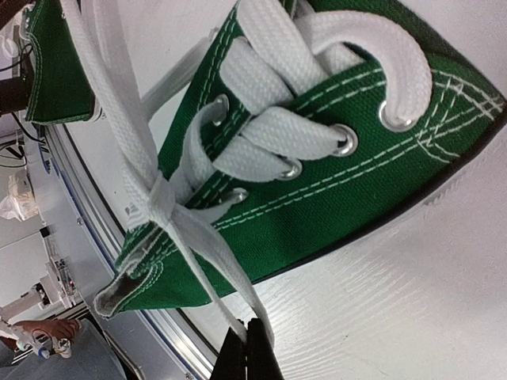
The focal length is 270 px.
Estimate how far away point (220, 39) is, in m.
0.074
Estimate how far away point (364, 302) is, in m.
0.117
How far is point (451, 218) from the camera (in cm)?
8.3
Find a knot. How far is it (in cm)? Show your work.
Pixel: (162, 197)
Edge pixels: (155, 223), (167, 180)
Span in pixels = √((167 − 155)² + (223 − 180)²) = 45 px
Actual span ≈ 1.1 cm
Distance = focal length × actual span ÷ span in pixels = 270 × 1.1 ÷ 45 = 6.6 cm
